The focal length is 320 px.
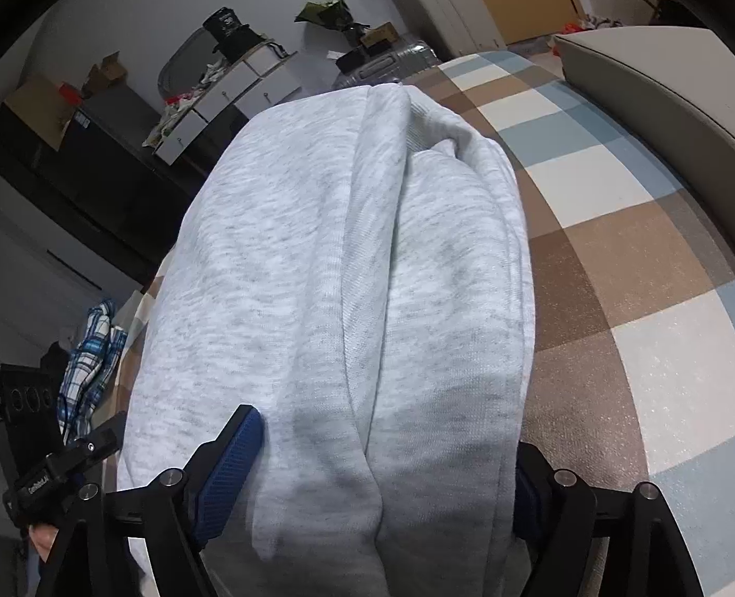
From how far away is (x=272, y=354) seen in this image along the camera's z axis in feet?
0.404

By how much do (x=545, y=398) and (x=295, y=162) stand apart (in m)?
0.163

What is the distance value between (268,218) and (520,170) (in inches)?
6.13

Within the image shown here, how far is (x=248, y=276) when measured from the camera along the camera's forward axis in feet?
0.464

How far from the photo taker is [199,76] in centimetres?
144.7

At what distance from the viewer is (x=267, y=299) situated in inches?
5.30

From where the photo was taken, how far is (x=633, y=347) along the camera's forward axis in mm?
95

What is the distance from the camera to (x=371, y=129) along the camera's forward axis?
5.59 inches

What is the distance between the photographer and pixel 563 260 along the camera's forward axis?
0.134 m

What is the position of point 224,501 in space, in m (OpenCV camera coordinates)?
(-0.042, 0.058, 0.074)

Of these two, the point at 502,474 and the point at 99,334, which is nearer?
the point at 502,474

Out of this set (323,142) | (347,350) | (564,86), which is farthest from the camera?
(564,86)

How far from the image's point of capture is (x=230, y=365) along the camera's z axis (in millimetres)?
125

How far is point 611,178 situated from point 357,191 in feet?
0.485

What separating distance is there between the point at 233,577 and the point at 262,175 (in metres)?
0.195

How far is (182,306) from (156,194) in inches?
87.08

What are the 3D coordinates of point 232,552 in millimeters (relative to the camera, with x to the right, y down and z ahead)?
(-52, 95, 86)

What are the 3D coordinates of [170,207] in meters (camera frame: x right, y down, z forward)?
(-1.352, -0.656, 1.879)

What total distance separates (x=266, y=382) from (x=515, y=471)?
93 mm

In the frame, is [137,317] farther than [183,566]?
Yes

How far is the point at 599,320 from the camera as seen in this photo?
11.0 centimetres

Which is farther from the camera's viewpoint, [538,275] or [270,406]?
[538,275]

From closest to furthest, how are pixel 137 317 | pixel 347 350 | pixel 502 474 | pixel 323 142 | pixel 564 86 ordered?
pixel 502 474
pixel 347 350
pixel 323 142
pixel 564 86
pixel 137 317
